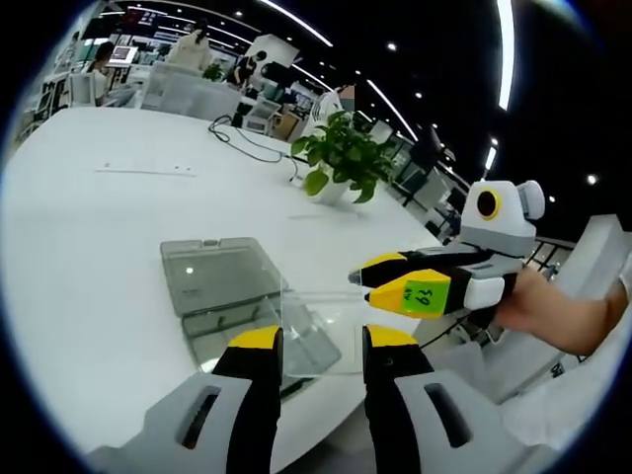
Q: what depth is the sticker @ (427, 294) at
No need to be exact. Reply in plain English.
A: Approximately 11 cm.
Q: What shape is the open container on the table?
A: It is rectangular with rounded corners.
Q: How far into the scene is the surface at (223, 111), counting from the camera? No need to be exact. Reply in plain English.
A: I'd say 88 cm.
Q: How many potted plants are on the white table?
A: One.
Q: What is the direct line distance between the surface at (179, 381) and the sticker @ (427, 294)? No need to be exact. Reply in plain English.
A: My estimate is 24 cm.
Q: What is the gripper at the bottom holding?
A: A thin, clear plastic piece.
